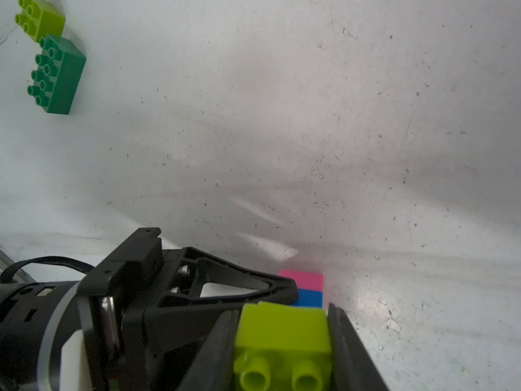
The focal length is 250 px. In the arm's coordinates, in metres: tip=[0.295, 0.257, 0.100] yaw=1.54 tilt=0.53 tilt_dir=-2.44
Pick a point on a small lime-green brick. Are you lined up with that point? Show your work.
Small lime-green brick: at (281, 339)
Going straight down, the gripper lands at: (282, 325)
Error right in the image: about 0.007 m
Error up in the image: about 0.008 m (measured parallel to the ground, though from here the point appears below the landing spot)
Image right, in the arm's axes = (cos(yaw), sin(yaw)) = (cos(1.54), sin(1.54)) = (0.031, 1.000)
Image up, in the arm's axes = (-sin(yaw), cos(yaw)) = (-1.000, 0.031)
Move = error right * image right + error up * image up = 0.007 * (0.031, 1.000) + 0.008 * (-1.000, 0.031) = (-0.008, 0.007) m
Target = tip + move = (0.295, 0.257) + (-0.008, 0.007) = (0.287, 0.264) m
Length of the move = sqrt((-0.008)^2 + 0.007^2) = 0.011 m
Lined up (within 0.02 m)? 0.011 < 0.02, so yes
